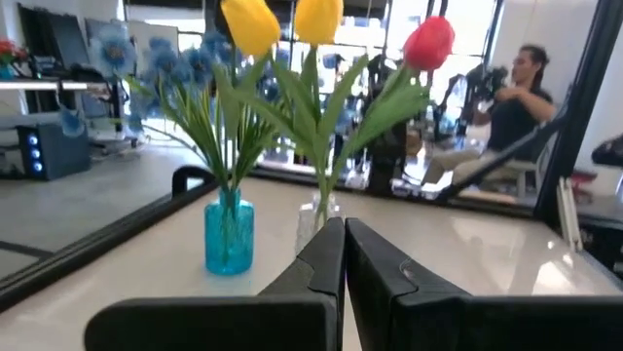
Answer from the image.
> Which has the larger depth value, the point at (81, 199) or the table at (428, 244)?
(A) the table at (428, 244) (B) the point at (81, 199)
B
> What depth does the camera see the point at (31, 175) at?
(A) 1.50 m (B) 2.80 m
B
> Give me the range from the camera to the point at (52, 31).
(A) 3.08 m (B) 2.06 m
A
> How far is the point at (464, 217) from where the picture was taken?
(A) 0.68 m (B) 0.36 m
A
